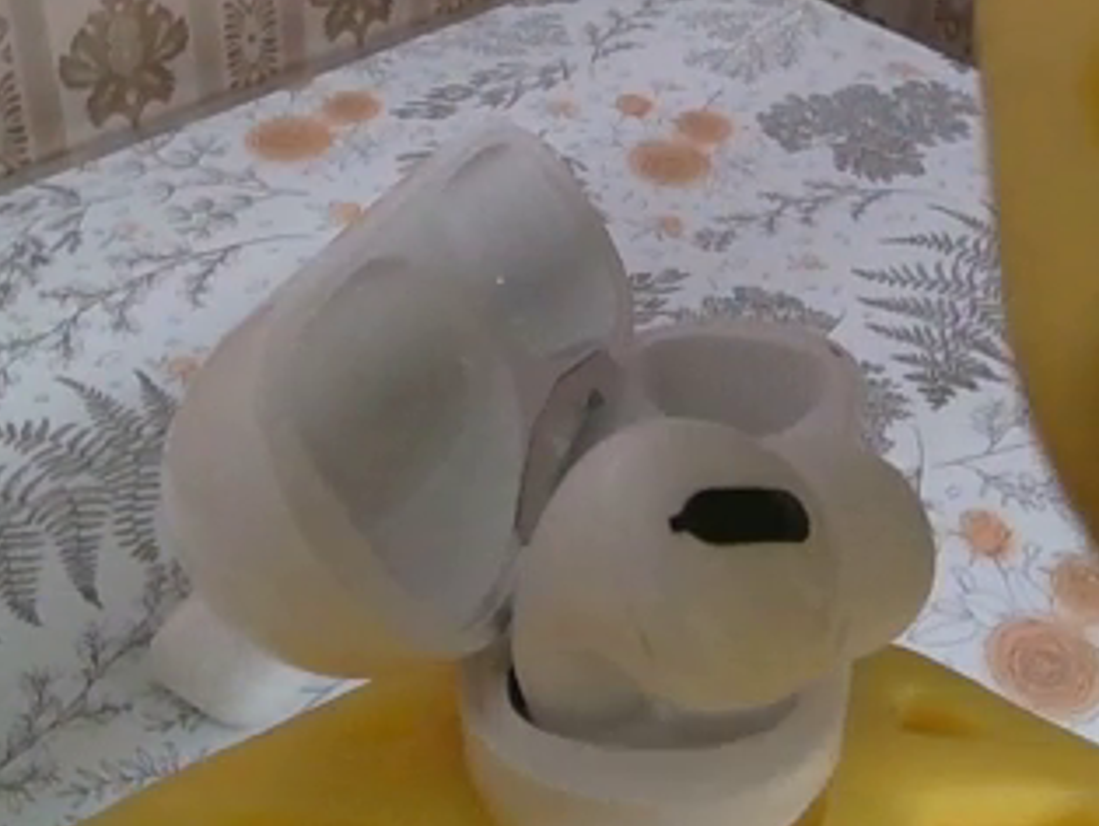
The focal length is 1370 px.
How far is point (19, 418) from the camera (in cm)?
48.4
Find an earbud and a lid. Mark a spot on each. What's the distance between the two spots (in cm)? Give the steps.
Earbud: at (705, 565), depth ≈ 6.2 cm
Lid: at (365, 439), depth ≈ 6.6 cm
Offset in the image plane ≈ 1.7 cm
Depth offset = 6.6 − 6.2 = 0.4 cm
Straight-line distance = √(offset in the image plane² + depth offset²) = √(1.7² + 0.4²) = 1.7 cm
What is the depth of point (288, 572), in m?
0.067
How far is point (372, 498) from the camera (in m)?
0.066
